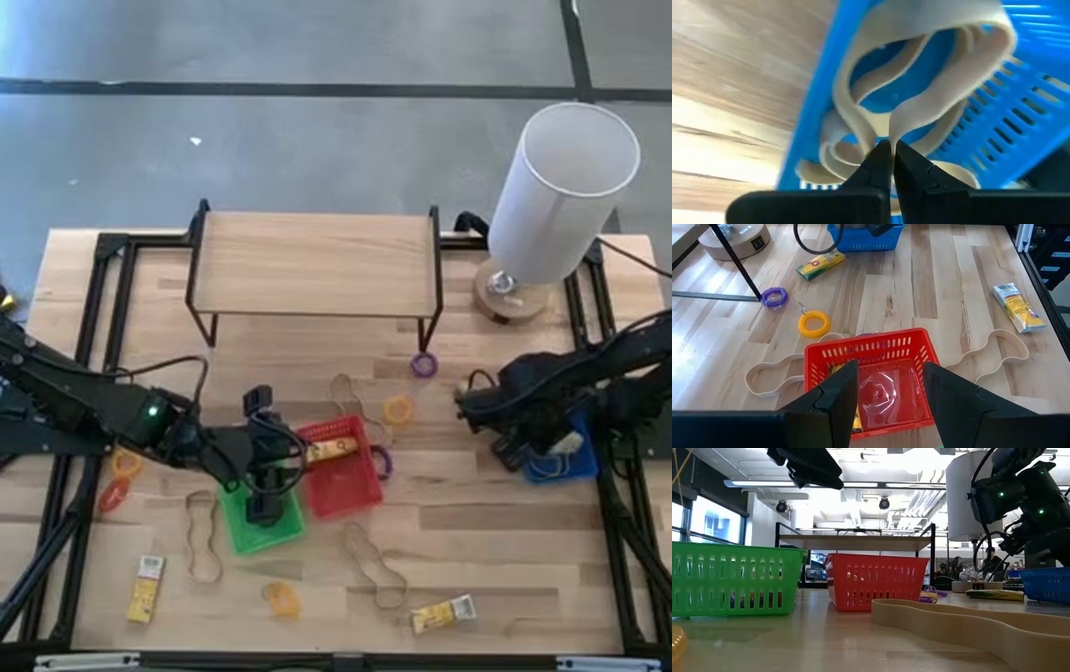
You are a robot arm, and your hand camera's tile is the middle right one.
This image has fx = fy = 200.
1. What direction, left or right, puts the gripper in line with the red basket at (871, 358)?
Left
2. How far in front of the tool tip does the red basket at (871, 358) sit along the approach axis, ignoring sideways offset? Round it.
About 16 cm
